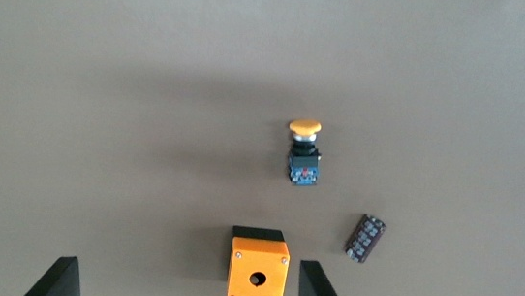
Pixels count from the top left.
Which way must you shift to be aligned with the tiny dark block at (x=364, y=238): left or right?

Right.

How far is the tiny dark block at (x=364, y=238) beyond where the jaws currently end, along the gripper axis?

32 cm.

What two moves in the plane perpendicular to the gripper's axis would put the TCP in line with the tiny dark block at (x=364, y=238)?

21 cm right; 12 cm down.

